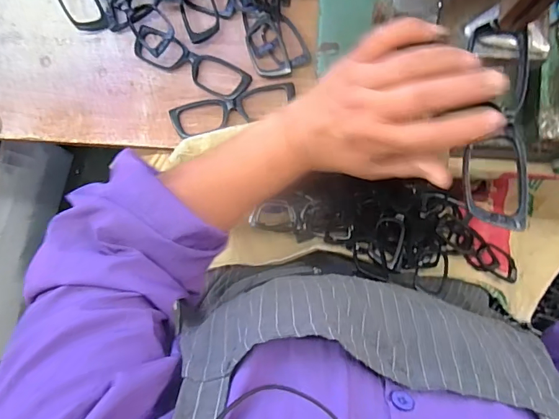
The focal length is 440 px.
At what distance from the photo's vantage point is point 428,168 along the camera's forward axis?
0.294 meters

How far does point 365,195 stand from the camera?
22.41 inches

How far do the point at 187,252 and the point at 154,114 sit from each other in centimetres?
22.8

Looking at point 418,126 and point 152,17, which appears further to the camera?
point 152,17

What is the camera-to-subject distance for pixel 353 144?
293 mm

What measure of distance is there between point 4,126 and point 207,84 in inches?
9.48

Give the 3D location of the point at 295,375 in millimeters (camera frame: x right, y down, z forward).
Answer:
(8, 91, 240)

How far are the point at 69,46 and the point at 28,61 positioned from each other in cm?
5.0

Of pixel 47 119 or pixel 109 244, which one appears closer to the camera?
pixel 109 244

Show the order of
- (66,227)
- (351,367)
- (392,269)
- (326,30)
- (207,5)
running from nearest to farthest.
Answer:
(351,367) < (66,227) < (326,30) < (207,5) < (392,269)

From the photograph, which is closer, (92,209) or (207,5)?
(92,209)

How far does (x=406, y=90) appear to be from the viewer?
0.264 m

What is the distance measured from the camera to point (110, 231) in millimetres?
308

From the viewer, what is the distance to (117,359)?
0.244 meters

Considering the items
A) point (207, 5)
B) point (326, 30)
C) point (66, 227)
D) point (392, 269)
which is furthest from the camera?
point (392, 269)

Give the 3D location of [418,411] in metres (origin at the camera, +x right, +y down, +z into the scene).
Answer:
(0.077, 0.112, 0.244)

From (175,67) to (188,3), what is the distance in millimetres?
76

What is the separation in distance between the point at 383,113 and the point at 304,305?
5.08 inches

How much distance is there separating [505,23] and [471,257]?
1.224 feet

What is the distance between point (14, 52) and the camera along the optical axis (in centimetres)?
51.3

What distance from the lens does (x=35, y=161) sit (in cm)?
106.5

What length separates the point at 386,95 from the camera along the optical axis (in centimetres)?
27.0

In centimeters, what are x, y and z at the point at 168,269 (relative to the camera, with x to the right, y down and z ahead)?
(-8.3, 4.5, 32.9)
